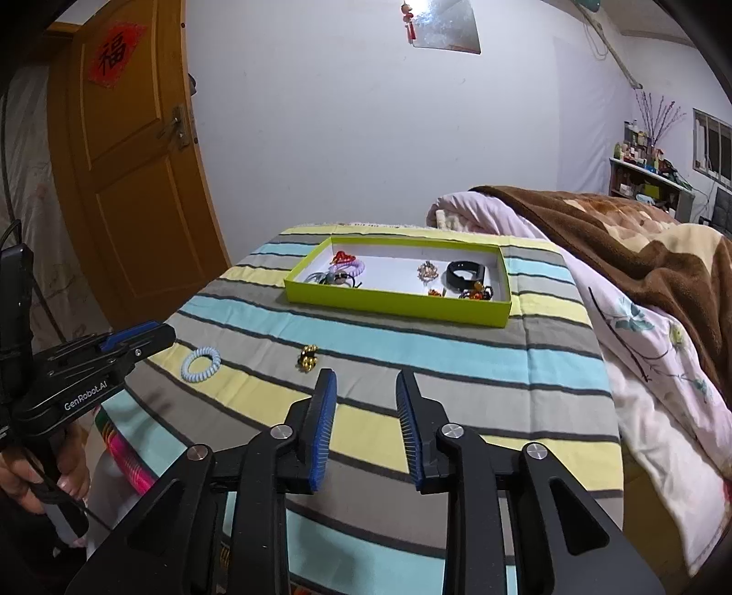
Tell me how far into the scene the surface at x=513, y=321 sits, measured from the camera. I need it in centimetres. 28.9 centimetres
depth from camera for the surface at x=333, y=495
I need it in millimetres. 164 millimetres
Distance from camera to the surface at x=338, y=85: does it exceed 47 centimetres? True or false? true
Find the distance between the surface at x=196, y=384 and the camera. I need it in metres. 0.260 metres
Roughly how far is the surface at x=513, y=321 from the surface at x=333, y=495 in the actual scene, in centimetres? 25.5 centimetres
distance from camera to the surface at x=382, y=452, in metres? 0.191 metres
